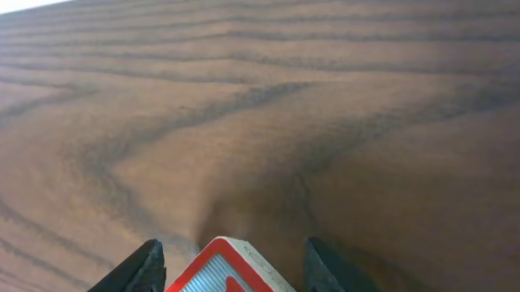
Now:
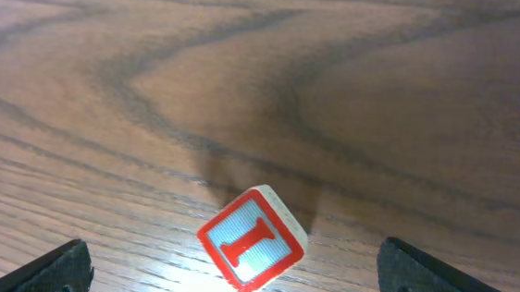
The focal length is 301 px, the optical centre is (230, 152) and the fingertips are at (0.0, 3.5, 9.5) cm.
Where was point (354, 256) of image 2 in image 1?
out of view
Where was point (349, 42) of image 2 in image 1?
[371, 119]
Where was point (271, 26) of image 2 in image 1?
[272, 102]
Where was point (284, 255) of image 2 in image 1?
out of view
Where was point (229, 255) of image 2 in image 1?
out of view
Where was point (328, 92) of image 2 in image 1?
[348, 183]
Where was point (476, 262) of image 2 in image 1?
out of view
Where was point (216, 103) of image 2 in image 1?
[206, 196]
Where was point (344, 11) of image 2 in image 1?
[361, 83]
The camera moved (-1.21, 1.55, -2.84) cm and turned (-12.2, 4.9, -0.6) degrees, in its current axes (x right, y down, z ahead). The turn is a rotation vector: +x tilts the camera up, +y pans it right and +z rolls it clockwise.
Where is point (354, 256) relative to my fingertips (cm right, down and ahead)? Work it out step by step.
Same point in image 1: out of view, so can't triangulate
Estimated depth ≈ 12.4 cm
Right of the camera = (x - centre x) * depth / focal length = (354 - 230) * 12.4 / 301 = 5.1 cm
Down from the camera = (y - centre y) * depth / focal length = (256 - 152) * 12.4 / 301 = 4.3 cm
From the fingertips = (right, down, depth) - fingertips = (5.1, 4.3, 12.4) - (0.0, 3.5, 9.5) = (5.1, 0.8, 2.9) cm
Between the fingers? no
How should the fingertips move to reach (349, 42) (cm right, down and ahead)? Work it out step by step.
Same point in image 1: (371, 119)
Lens distortion: small, but there's too little parallax to triangulate reliably
Estimated depth ≈ 13.0 cm
Right of the camera = (x - centre x) * depth / focal length = (349 - 230) * 13.0 / 301 = 5.1 cm
Down from the camera = (y - centre y) * depth / focal length = (42 - 152) * 13.0 / 301 = -4.8 cm
From the fingertips = (right, down, depth) - fingertips = (5.1, -4.8, 13.0) - (0.0, 3.5, 9.5) = (5.1, -8.3, 3.5) cm
Between the fingers? no
